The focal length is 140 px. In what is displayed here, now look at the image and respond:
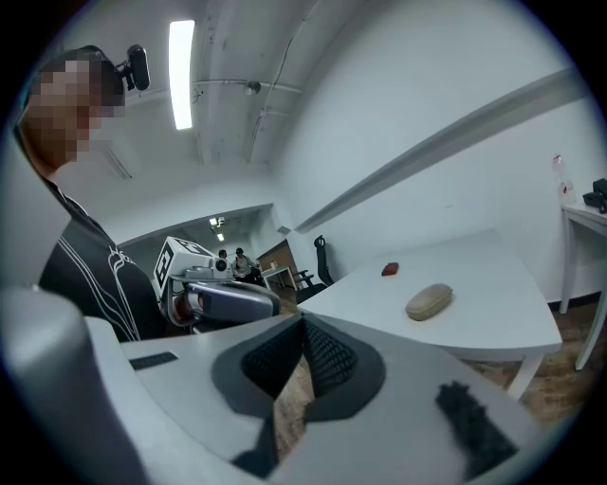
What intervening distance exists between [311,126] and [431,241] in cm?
177.5

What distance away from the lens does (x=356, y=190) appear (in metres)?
1.450

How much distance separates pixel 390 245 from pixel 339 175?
89.2cm

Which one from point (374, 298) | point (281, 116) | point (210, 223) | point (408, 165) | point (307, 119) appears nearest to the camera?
point (374, 298)

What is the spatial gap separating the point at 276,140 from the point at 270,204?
1.139 metres

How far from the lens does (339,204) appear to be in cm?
170.9

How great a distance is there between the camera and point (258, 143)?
6.893ft

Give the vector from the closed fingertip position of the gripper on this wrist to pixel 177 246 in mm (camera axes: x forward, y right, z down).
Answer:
(43, -156, -45)

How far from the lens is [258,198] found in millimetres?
2391

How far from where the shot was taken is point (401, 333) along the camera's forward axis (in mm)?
298

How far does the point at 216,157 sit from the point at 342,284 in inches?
111.81

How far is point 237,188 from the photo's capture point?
2.257 meters

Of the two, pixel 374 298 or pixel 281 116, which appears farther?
pixel 281 116

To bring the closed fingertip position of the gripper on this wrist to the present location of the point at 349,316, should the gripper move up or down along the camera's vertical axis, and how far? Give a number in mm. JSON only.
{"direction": "down", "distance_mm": 238}

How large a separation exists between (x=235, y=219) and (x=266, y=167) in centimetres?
245.3

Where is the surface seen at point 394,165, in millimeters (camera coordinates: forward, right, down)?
(1029, 767, -645)

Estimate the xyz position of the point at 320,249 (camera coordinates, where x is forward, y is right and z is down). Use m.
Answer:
(1.954, 0.216, 0.125)

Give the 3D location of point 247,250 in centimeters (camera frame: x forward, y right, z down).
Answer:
(528.5, -219.9, 38.7)

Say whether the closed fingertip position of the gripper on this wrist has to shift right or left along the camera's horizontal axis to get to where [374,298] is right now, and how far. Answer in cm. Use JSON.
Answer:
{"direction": "right", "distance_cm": 30.8}

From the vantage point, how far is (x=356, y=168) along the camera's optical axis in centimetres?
122.2

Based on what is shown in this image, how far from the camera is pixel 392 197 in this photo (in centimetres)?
116.1

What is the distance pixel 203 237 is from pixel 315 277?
4.480m

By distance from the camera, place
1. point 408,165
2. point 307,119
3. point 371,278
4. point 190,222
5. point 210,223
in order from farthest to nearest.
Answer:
point 210,223
point 190,222
point 307,119
point 408,165
point 371,278

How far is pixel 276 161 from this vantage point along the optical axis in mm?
2354

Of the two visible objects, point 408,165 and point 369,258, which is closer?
point 408,165

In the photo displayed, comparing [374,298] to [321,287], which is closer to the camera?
[374,298]

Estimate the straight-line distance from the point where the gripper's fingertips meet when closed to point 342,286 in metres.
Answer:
0.830
